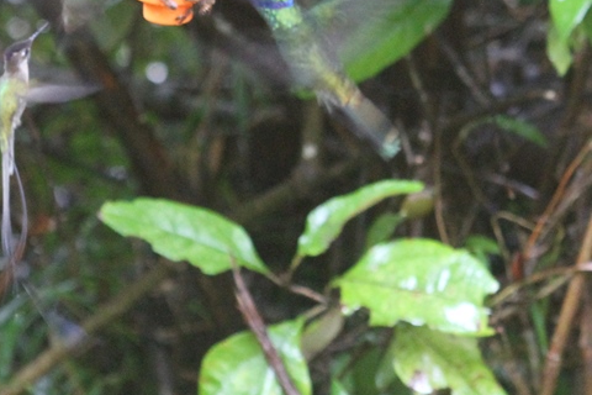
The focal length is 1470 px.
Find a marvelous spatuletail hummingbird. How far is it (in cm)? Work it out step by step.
Location: (10, 115)
Opposite edges: (8, 261), (17, 41)
Apparent size = √((17 − 8)² + (261 − 41)²) = 220 px
Actual size ≈ 10.4 cm
Depth = focal length × actual size ÷ apparent size = 1470 × 10.4 ÷ 220 = 69.5 cm
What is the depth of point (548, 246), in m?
0.981
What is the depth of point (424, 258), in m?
0.842
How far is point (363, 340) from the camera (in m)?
1.000
